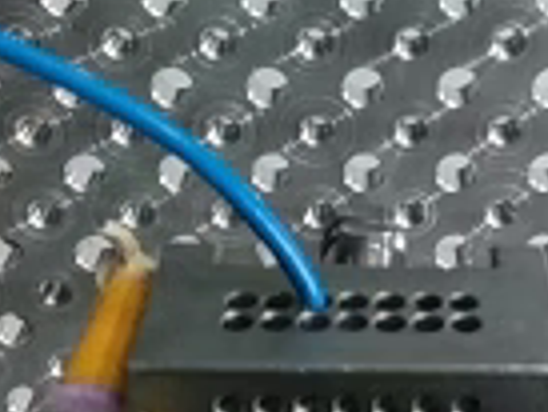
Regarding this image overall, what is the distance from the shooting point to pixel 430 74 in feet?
0.800

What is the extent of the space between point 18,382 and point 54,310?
2.1cm

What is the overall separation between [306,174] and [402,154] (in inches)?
0.83

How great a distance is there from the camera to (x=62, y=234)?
261 millimetres

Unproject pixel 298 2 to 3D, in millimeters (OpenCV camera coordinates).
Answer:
(5, -41, 238)

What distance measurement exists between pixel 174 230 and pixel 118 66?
38 millimetres

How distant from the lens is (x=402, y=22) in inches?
9.43

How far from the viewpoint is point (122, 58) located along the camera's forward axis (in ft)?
0.806

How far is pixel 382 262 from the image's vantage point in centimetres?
25.7

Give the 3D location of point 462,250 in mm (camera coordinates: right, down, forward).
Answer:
(42, 10, 265)

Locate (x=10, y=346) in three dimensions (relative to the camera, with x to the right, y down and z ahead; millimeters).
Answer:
(-58, 31, 276)

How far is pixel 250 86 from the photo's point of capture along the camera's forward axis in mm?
249

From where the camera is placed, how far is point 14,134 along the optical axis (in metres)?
0.251

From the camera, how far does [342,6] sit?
0.785 feet

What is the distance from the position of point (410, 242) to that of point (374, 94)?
0.037 m

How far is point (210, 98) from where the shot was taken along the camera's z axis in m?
0.248
